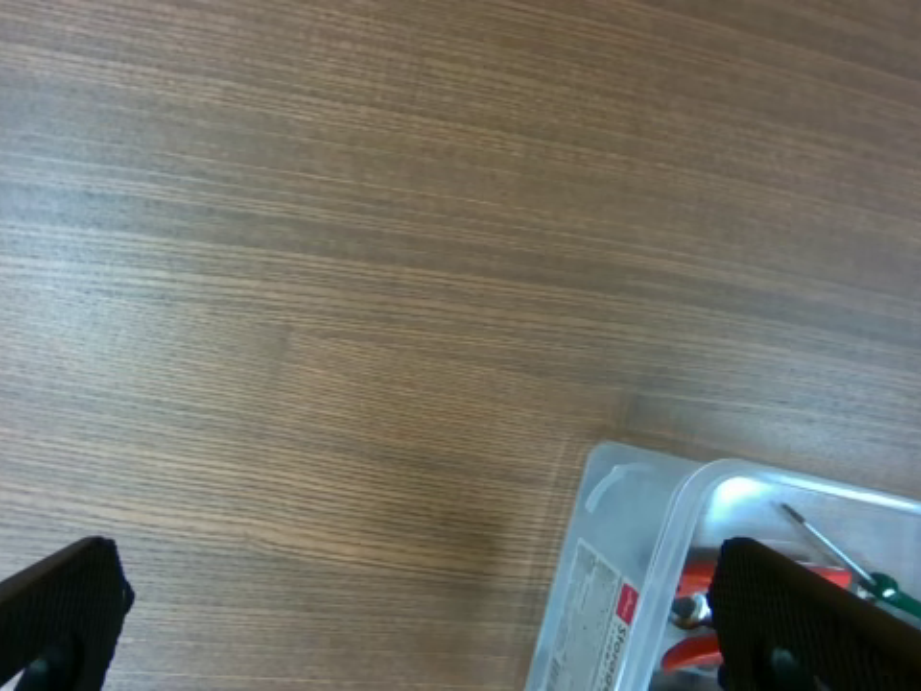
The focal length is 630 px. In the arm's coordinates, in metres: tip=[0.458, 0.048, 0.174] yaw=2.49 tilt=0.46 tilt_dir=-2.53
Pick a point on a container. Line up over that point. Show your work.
Container: pixel (662, 505)
Going straight down, the gripper lands at: (358, 412)
Error right in the image ≈ 0.097 m
Error up in the image ≈ -0.020 m
Image right, in the arm's axes = (cos(yaw), sin(yaw)) = (cos(2.49), sin(2.49)) = (-0.795, 0.606)
Image up, in the arm's axes = (-sin(yaw), cos(yaw)) = (-0.606, -0.795)
Move = error right * image right + error up * image up = 0.097 * (-0.795, 0.606) + (-0.020) * (-0.606, -0.795) = (-0.065, 0.075) m
Target = tip + move = (0.458, 0.048) + (-0.065, 0.075) = (0.393, 0.123) m
Length of the move = sqrt((-0.065)^2 + 0.075^2) = 0.099 m
Lined up before the move (within 0.02 m)? 0.099 >= 0.02, so no
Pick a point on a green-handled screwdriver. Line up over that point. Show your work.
Green-handled screwdriver: pixel (879, 586)
Going straight down, the gripper lands at: (358, 412)
Error right in the image ≈ 0.267 m
Error up in the image ≈ -0.091 m
Image right, in the arm's axes = (cos(yaw), sin(yaw)) = (cos(2.49), sin(2.49)) = (-0.795, 0.606)
Image up, in the arm's axes = (-sin(yaw), cos(yaw)) = (-0.606, -0.795)
Move = error right * image right + error up * image up = 0.267 * (-0.795, 0.606) + (-0.091) * (-0.606, -0.795) = (-0.157, 0.234) m
Target = tip + move = (0.458, 0.048) + (-0.157, 0.234) = (0.301, 0.282) m
Length of the move = sqrt((-0.157)^2 + 0.234^2) = 0.282 m
Lined up before the move (within 0.02 m)? 0.282 >= 0.02, so no
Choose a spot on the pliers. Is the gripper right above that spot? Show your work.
Pliers: pixel (697, 651)
Going straight down, the gripper lands at: (358, 412)
Error right in the image ≈ 0.160 m
Error up in the image ≈ -0.112 m
Image right, in the arm's axes = (cos(yaw), sin(yaw)) = (cos(2.49), sin(2.49)) = (-0.795, 0.606)
Image up, in the arm's axes = (-sin(yaw), cos(yaw)) = (-0.606, -0.795)
Move = error right * image right + error up * image up = 0.160 * (-0.795, 0.606) + (-0.112) * (-0.606, -0.795) = (-0.059, 0.186) m
Target = tip + move = (0.458, 0.048) + (-0.059, 0.186) = (0.399, 0.234) m
Length of the move = sqrt((-0.059)^2 + 0.186^2) = 0.195 m
Lined up (within 0.02 m)? 0.195 >= 0.02, so no
